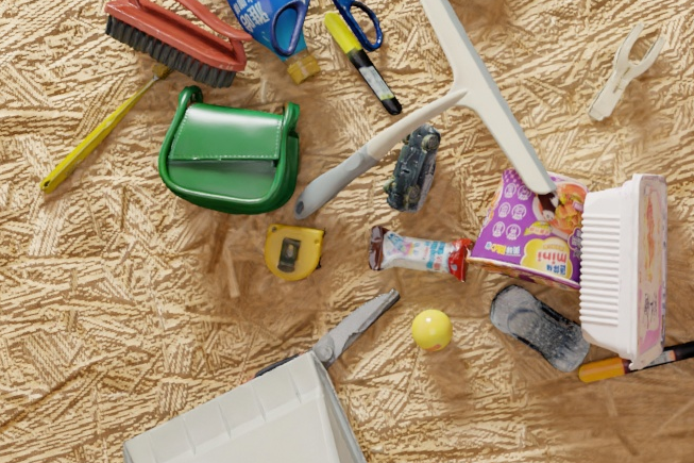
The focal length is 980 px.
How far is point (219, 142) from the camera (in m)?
0.933
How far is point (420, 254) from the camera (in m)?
0.953
